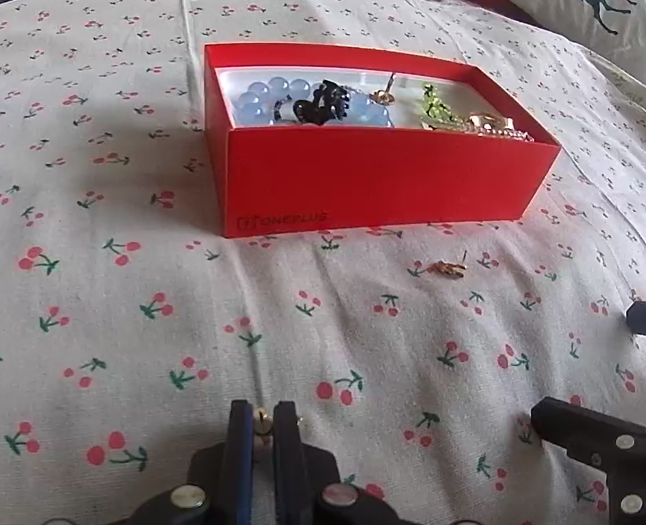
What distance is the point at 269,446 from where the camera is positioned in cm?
11.8

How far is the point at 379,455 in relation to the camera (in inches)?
4.88

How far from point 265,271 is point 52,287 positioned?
86 millimetres

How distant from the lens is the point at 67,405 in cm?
10.9

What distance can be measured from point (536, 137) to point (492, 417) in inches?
6.29

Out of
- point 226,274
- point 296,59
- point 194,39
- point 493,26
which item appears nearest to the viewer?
point 226,274

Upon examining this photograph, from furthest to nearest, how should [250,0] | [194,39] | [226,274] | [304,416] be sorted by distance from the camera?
[250,0], [194,39], [226,274], [304,416]

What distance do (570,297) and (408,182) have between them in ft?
0.34

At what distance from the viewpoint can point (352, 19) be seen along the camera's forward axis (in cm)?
39.2

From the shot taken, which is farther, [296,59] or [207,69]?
[296,59]

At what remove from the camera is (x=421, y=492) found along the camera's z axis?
0.380 feet

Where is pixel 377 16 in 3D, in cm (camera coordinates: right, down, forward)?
(6.9, -27.4, 40.9)

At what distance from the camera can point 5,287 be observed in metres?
0.13

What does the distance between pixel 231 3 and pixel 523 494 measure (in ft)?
1.45

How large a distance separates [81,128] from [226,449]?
8.46 inches

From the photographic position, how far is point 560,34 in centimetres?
67.1

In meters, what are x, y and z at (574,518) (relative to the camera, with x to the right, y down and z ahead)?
(0.097, 0.087, 0.112)

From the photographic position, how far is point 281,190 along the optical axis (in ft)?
0.56

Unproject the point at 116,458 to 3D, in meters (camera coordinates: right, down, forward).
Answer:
(-0.060, 0.058, 0.103)

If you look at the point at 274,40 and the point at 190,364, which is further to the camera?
the point at 274,40

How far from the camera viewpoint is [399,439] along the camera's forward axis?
0.13 meters

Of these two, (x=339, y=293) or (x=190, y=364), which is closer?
(x=190, y=364)

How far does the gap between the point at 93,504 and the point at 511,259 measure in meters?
0.21
